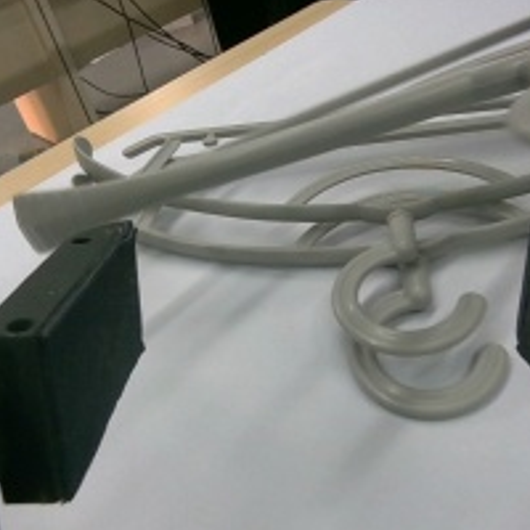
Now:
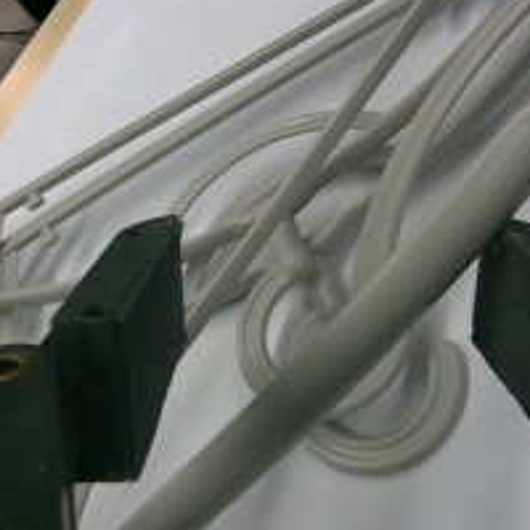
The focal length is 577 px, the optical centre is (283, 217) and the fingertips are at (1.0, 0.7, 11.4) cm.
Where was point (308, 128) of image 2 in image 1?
[448, 167]
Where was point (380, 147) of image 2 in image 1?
[500, 200]
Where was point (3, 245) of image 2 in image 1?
[173, 161]
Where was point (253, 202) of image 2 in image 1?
[384, 202]
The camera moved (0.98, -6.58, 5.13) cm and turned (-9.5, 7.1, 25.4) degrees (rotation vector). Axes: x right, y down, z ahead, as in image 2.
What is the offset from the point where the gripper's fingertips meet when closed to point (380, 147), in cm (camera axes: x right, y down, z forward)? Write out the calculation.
Same point in image 1: (500, 200)
Lens distortion: small
Without the rotation = (500, 200) rotated by (9.5, -7.1, -25.4) degrees = (380, 32)
Parallax in y = 32 - 147 = -115 px
Pixels from centre = 32 - 217 = -185 px
Depth = (focal length * move down - pixels from centre * move ahead) / parallax = (577 * (-6.58) - (-185) * 5.13) / (-115) = (-3796.66 - (-949.05)) / (-115) = -2847.61 / (-115) = 24.8 cm
Right of the camera = (x - centre x) * depth / focal length = (380 - 283) * 24.8 / 577 = 4.2 cm
Down from the camera = (y - centre y) * depth / focal length = (147 - 217) * 24.8 / 577 = -3.0 cm
Offset = (right, down, depth) - fingertips = (4.2, -3.0, 24.8) - (1.0, 0.7, 11.4) = (3.2, -3.7, 13.4) cm
Would closing now pinch that exact spot? no
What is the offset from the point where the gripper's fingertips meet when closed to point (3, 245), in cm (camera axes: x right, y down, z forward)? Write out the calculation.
Same point in image 1: (173, 161)
Lens distortion: small
Without the rotation = (173, 161) rotated by (9.5, -7.1, -25.4) degrees = (59, 134)
Parallax in y = 134 - 245 = -111 px
Pixels from centre = 134 - 217 = -83 px
Depth = (focal length * move down - pixels from centre * move ahead) / parallax = (577 * (-6.58) - (-83) * 5.13) / (-111) = (-3796.66 - (-425.79)) / (-111) = -3370.87 / (-111) = 30.4 cm
Right of the camera = (x - centre x) * depth / focal length = (3 - 283) * 30.4 / 577 = -14.8 cm
Down from the camera = (y - centre y) * depth / focal length = (245 - 217) * 30.4 / 577 = 1.5 cm
Offset = (right, down, depth) - fingertips = (-14.8, 1.5, 30.4) - (1.0, 0.7, 11.4) = (-15.8, 0.8, 19.0) cm
Would closing now pinch that exact spot? no
